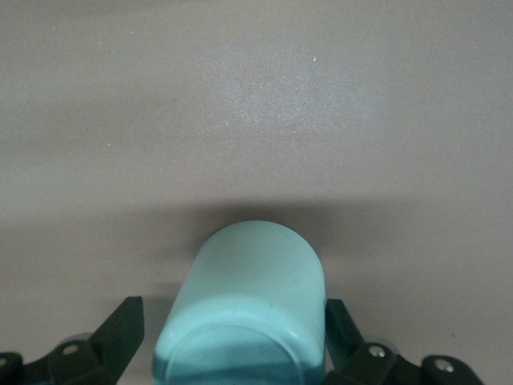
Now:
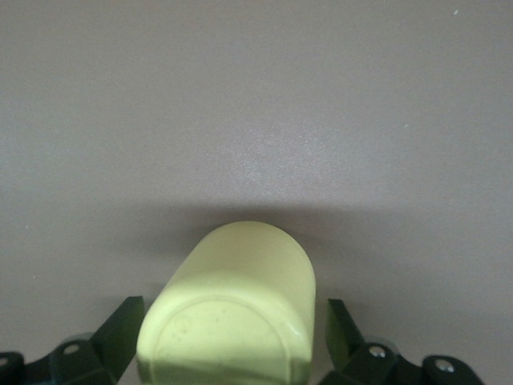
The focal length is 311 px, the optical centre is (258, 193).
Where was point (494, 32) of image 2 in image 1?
out of view
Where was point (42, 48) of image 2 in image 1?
out of view
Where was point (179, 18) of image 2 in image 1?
out of view
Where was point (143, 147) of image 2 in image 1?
out of view
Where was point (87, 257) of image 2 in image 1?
out of view
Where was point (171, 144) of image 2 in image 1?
out of view
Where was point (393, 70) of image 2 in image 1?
out of view
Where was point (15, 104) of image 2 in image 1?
out of view
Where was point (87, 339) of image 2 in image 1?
on the gripper
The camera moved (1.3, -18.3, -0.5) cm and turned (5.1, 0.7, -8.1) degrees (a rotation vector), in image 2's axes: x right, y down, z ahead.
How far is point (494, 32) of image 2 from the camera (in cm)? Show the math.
In image 1: out of view, so can't triangulate
Estimated depth ≈ 17.0 cm
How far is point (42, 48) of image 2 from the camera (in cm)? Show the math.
In image 1: out of view, so can't triangulate
Estimated depth ≈ 18.8 cm
